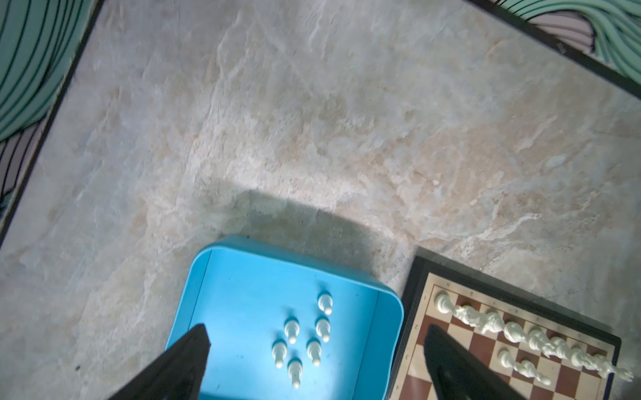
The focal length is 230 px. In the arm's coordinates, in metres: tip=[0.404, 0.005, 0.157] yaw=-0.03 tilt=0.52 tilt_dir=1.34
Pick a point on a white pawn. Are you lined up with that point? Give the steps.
White pawn: pixel (314, 350)
Where the gripper would land: (297, 263)
Error right in the image ≈ 0.017 m
Error up in the image ≈ -0.083 m
Image right, in the arm's axes = (cos(yaw), sin(yaw)) = (cos(-0.03), sin(-0.03)) = (1.000, -0.030)
Image up, in the arm's axes = (-sin(yaw), cos(yaw)) = (0.030, 1.000)
Move = error right × image right + error up × image up = 0.017 × (1.000, -0.030) + (-0.083) × (0.030, 1.000) = (0.015, -0.084) m
New position = tip + move = (0.404, 0.005) + (0.015, -0.084) = (0.419, -0.079) m
Length of the move = √(0.015² + (-0.084)²) = 0.085 m
Lined up (within 0.02 m)? 0.085 ≥ 0.02, so no
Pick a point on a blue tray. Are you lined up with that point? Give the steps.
Blue tray: pixel (252, 284)
Where the gripper would land: (297, 263)
Error right in the image ≈ -0.046 m
Error up in the image ≈ -0.018 m
Image right, in the arm's axes = (cos(yaw), sin(yaw)) = (cos(-0.03), sin(-0.03)) = (1.000, -0.030)
Image up, in the arm's axes = (-sin(yaw), cos(yaw)) = (0.030, 1.000)
Move = error right × image right + error up × image up = -0.046 × (1.000, -0.030) + (-0.018) × (0.030, 1.000) = (-0.047, -0.017) m
New position = tip + move = (0.404, 0.005) + (-0.047, -0.017) = (0.357, -0.012) m
Length of the move = √((-0.047)² + (-0.017)²) = 0.050 m
Lined up (within 0.02 m)? 0.050 ≥ 0.02, so no
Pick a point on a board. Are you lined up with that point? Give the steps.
Board: pixel (577, 384)
Where the gripper would land: (297, 263)
Error right in the image ≈ 0.336 m
Error up in the image ≈ -0.141 m
Image right, in the arm's axes = (cos(yaw), sin(yaw)) = (cos(-0.03), sin(-0.03)) = (1.000, -0.030)
Image up, in the arm's axes = (-sin(yaw), cos(yaw)) = (0.030, 1.000)
Move = error right × image right + error up × image up = 0.336 × (1.000, -0.030) + (-0.141) × (0.030, 1.000) = (0.332, -0.151) m
New position = tip + move = (0.404, 0.005) + (0.332, -0.151) = (0.736, -0.146) m
Length of the move = √(0.332² + (-0.151)²) = 0.365 m
Lined up (within 0.02 m)? 0.365 ≥ 0.02, so no
